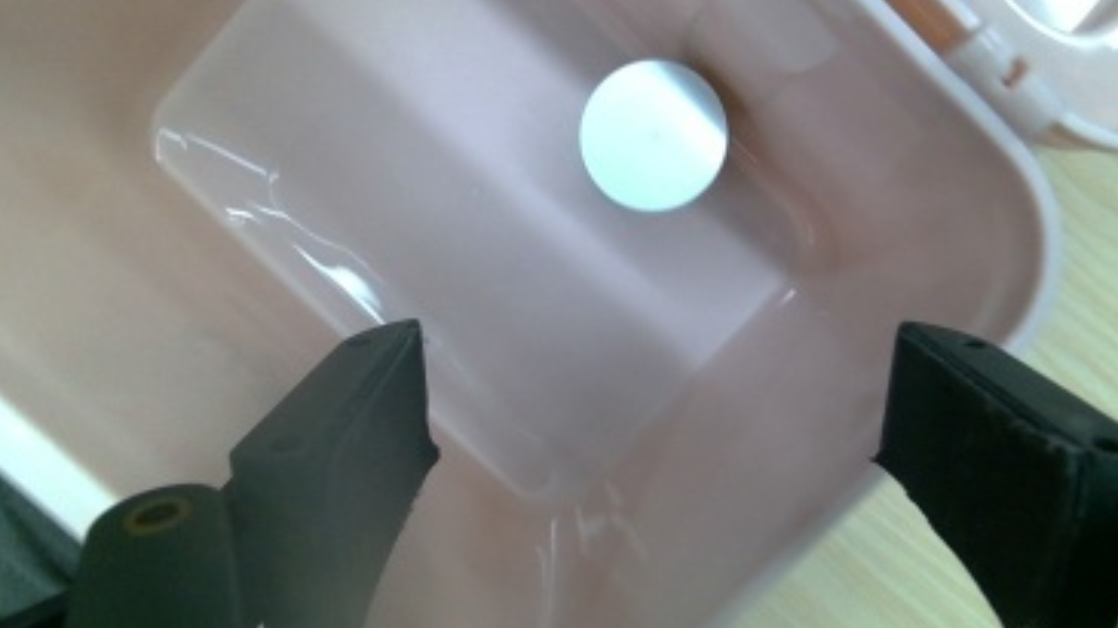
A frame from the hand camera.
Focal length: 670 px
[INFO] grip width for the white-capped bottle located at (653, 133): 0.040 meters.
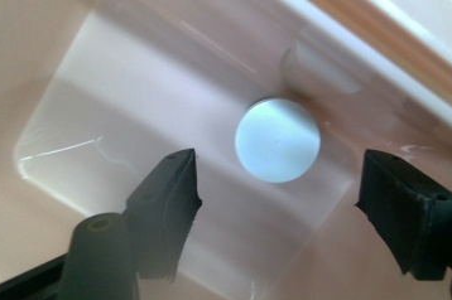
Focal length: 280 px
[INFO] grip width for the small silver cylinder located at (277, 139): 0.040 meters.
